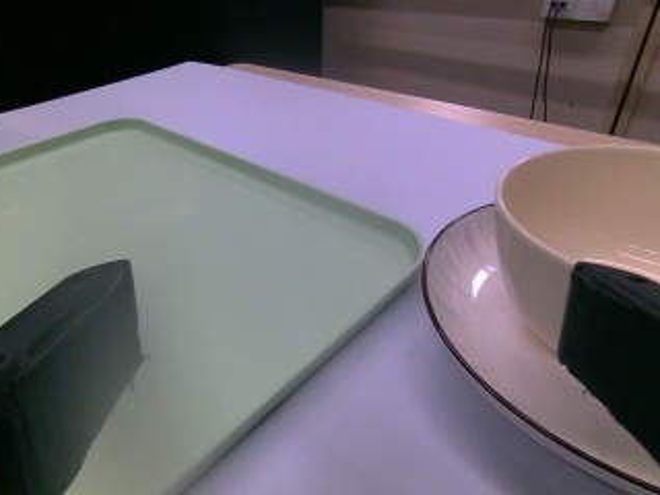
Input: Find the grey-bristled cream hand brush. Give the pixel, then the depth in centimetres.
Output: I don't see the grey-bristled cream hand brush anywhere in the frame.
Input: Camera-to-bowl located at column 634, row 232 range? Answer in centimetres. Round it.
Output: Around 23cm.
